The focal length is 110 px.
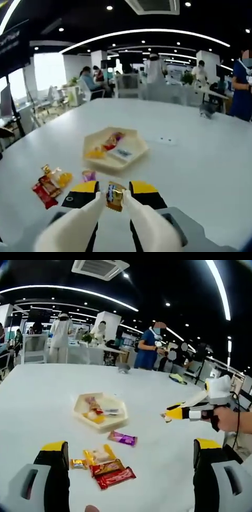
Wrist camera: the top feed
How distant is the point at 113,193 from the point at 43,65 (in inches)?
219.44

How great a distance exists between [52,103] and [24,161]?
308.0cm

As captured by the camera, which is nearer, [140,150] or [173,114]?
[140,150]

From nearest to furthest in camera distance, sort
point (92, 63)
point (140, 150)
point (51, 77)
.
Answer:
1. point (140, 150)
2. point (51, 77)
3. point (92, 63)

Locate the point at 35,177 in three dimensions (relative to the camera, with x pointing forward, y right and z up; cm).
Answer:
(22.7, -26.8, -15.7)

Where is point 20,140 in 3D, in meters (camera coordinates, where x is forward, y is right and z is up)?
(0.400, -0.571, -0.077)

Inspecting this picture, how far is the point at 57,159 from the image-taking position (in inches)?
12.28

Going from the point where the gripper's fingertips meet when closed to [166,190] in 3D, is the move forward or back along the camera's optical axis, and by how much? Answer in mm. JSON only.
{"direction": "forward", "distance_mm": 95}

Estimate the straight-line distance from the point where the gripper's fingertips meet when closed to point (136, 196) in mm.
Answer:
52

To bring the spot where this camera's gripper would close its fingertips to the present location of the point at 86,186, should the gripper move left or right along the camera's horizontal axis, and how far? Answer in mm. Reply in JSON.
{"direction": "left", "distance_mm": 32}

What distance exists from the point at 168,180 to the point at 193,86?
302.2 cm

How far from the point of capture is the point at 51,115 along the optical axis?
9.917 ft

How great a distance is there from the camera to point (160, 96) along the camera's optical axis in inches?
39.09

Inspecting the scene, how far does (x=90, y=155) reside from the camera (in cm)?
31.1

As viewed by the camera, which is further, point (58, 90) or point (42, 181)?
point (58, 90)

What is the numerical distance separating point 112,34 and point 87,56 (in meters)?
3.274

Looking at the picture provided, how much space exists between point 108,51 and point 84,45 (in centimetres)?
164.3

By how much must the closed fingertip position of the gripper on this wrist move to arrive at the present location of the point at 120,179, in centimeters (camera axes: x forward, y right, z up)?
(13.2, -1.0, -7.6)

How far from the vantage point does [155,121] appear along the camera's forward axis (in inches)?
22.64

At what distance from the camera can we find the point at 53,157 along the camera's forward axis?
0.319 metres

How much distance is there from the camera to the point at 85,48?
15.721 feet

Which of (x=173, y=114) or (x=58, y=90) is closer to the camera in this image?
(x=173, y=114)

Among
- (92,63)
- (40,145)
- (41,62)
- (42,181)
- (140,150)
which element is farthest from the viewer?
(92,63)

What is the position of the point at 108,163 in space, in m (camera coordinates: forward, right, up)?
(0.302, -0.047, -0.105)

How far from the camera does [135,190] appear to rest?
86 mm

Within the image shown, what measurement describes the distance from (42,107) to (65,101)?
1.493 meters

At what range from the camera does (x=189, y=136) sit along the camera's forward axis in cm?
42.9
